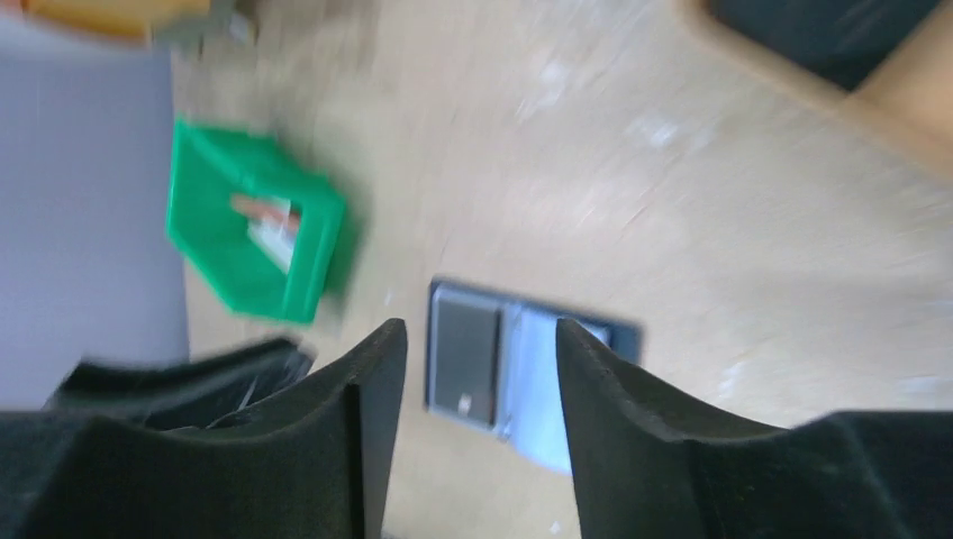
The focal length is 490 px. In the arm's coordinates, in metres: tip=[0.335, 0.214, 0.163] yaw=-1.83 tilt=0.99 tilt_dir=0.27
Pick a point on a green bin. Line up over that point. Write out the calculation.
Green bin: at (229, 162)
Going straight down, the gripper lands at: (649, 285)
Gap right in the picture ≈ -0.302 m
Gap up in the picture ≈ 0.086 m
Picture right, in the arm's axes = (cos(yaw), sin(yaw)) = (cos(-1.83), sin(-1.83)) = (-0.256, -0.967)
Picture up, in the arm's axes = (-sin(yaw), cos(yaw)) = (0.967, -0.256)
Move = gap right × picture right + gap up × picture up = -0.302 × (-0.256, -0.967) + 0.086 × (0.967, -0.256) = (0.160, 0.270) m
New position = tip + move = (0.335, 0.214) + (0.160, 0.270) = (0.495, 0.484) m
Distance to move = √(0.160² + 0.270²) = 0.314 m
Lined up already (within 0.02 m)? 0.314 ≥ 0.02, so no
